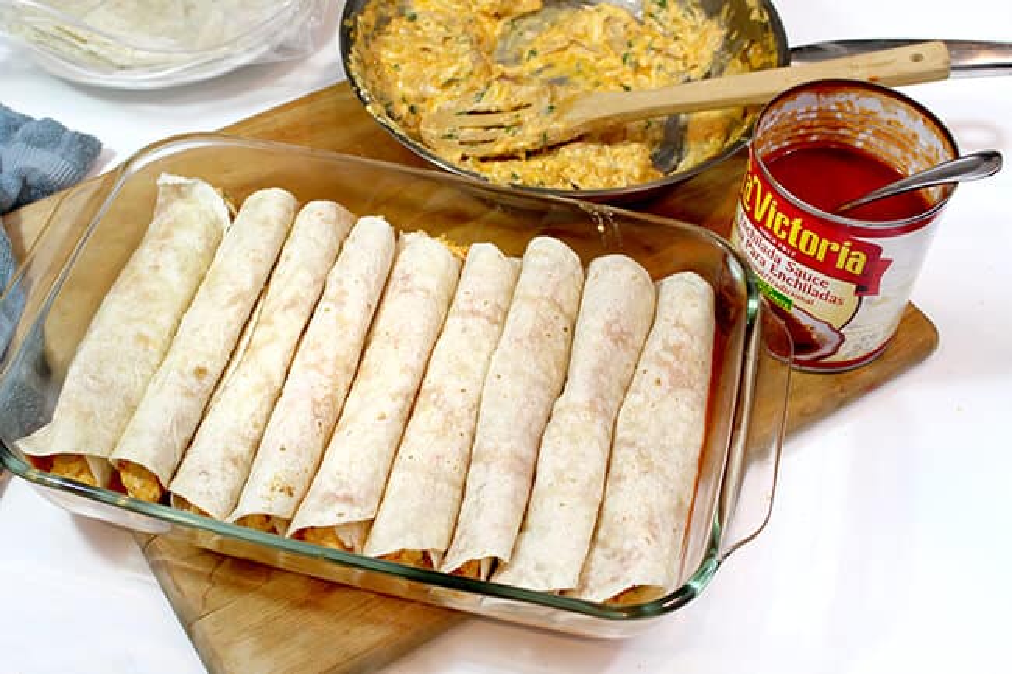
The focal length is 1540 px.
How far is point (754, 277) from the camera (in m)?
0.728
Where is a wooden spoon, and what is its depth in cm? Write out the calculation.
Location: (621, 108)
Edges: (425, 136), (944, 56)
Size in the image = √((944 − 425)² + (136 − 56)²) = 525 px
Actual size ≈ 28.7 cm
Distance = focal length × actual size ÷ size in the image = 1540 × 28.7 ÷ 525 = 84.2 cm
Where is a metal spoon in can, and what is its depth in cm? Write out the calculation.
Location: (934, 176)
Edges: (833, 209), (1000, 157)
Size in the image = √((1000 − 833)² + (209 − 157)²) = 175 px
Actual size ≈ 7.8 cm
Distance = focal length × actual size ÷ size in the image = 1540 × 7.8 ÷ 175 = 68.6 cm
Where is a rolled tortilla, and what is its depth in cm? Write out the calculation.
Location: (516, 405)
Edges: (472, 573), (559, 243)
Size in the image = √((559 − 472)² + (573 − 243)²) = 341 px
Actual size ≈ 15.7 cm
Distance = focal length × actual size ÷ size in the image = 1540 × 15.7 ÷ 341 = 70.9 cm
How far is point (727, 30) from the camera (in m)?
0.916
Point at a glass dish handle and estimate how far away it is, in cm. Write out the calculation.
Location: (755, 435)
Edges: (721, 559), (765, 301)
Size in the image = √((765 − 721)² + (559 − 301)²) = 262 px
Actual size ≈ 11.7 cm
Distance = focal length × actual size ÷ size in the image = 1540 × 11.7 ÷ 262 = 68.8 cm
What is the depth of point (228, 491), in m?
0.689
